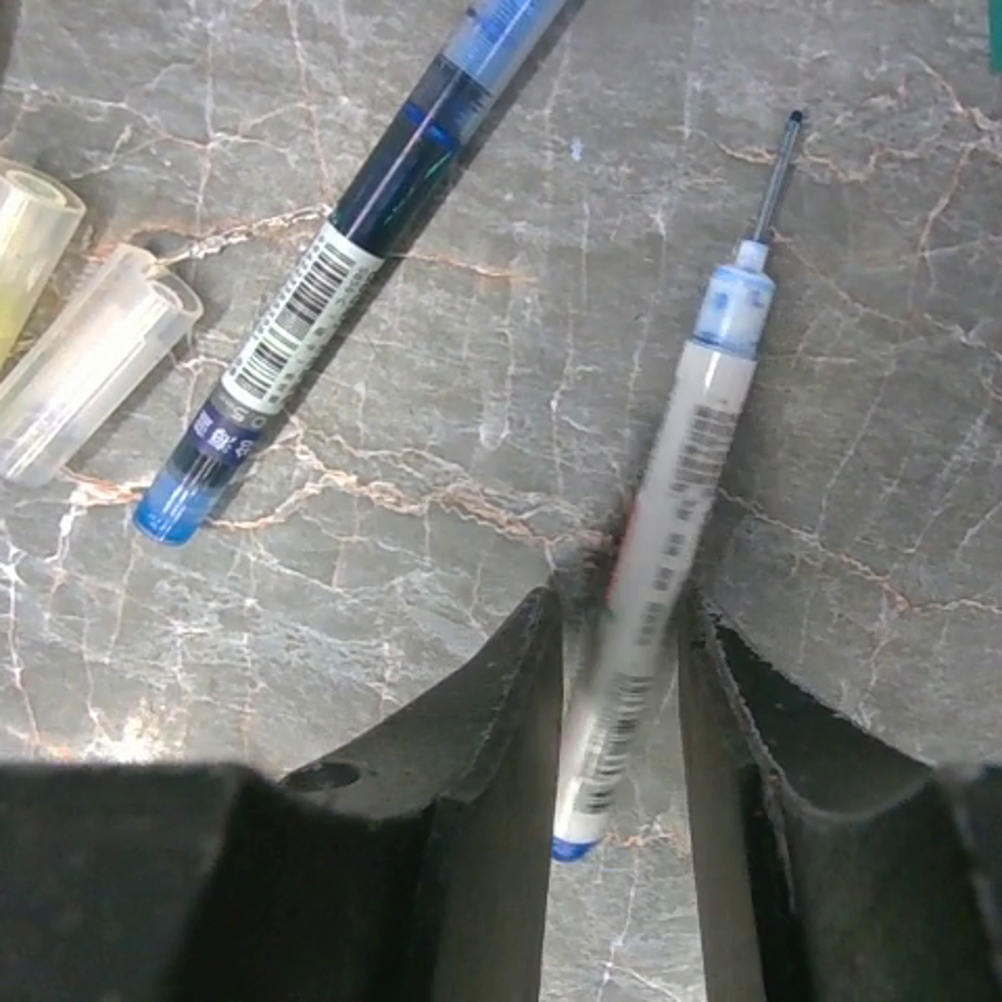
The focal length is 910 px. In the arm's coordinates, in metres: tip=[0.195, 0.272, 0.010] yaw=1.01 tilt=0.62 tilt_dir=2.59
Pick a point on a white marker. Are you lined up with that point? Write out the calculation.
White marker: pixel (631, 662)
Spot straight below the gripper: (620, 605)
Offset right in the picture ≈ 0.001 m
Offset up in the picture ≈ -0.009 m
Picture right, in the arm's axes = (cos(yaw), sin(yaw)) = (cos(1.01), sin(1.01)) = (0.532, 0.847)
Picture up, in the arm's axes = (-sin(yaw), cos(yaw)) = (-0.847, 0.532)
Move = offset right · picture right + offset up · picture up = 0.001 · (0.532, 0.847) + (-0.009) · (-0.847, 0.532) = (0.008, -0.004) m
Goal = tip + move = (0.195, 0.272) + (0.008, -0.004) = (0.203, 0.268) m
Length of the move = √(0.008² + (-0.004)²) = 0.009 m
Lined up (within 0.02 m)? 0.009 < 0.02, so yes
